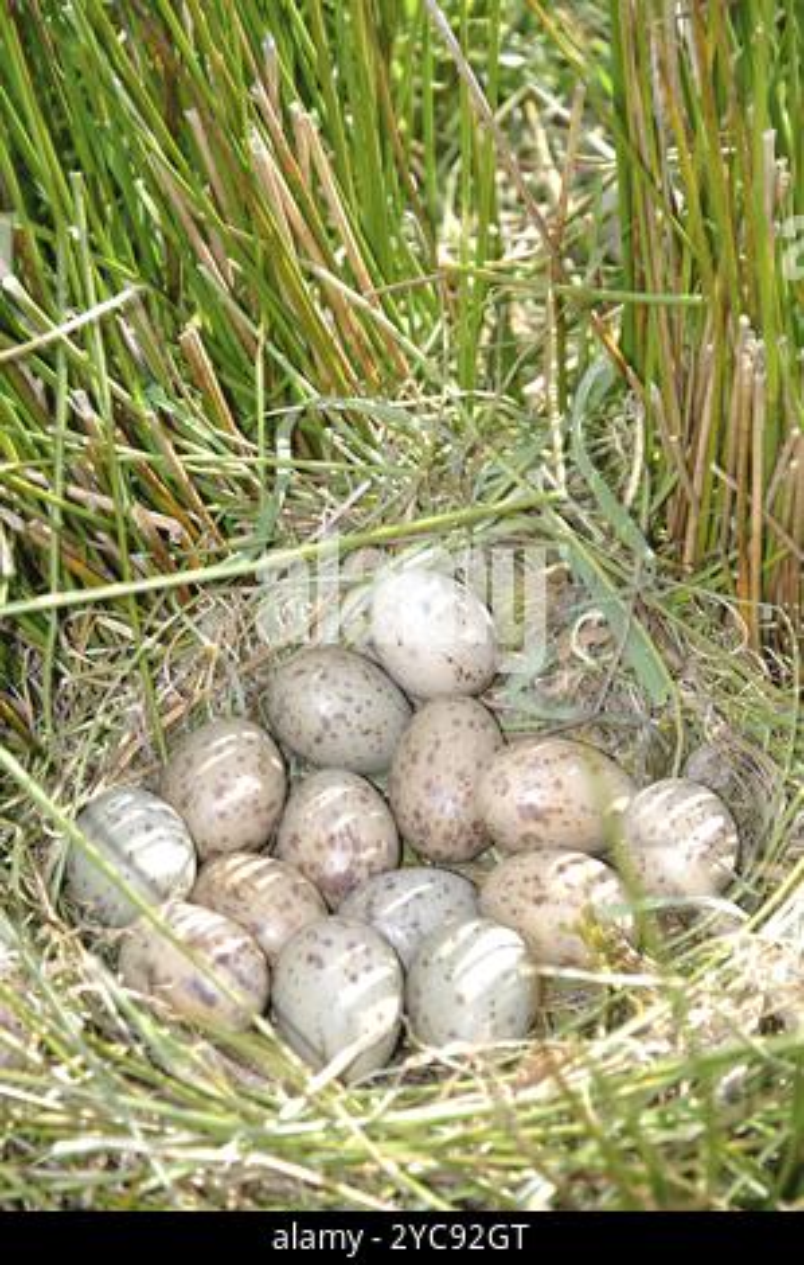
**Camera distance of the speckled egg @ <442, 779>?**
26.9in.

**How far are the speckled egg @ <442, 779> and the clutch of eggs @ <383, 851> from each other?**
0.9in.

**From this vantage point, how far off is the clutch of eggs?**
26.9in.

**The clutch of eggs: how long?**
6.0in.

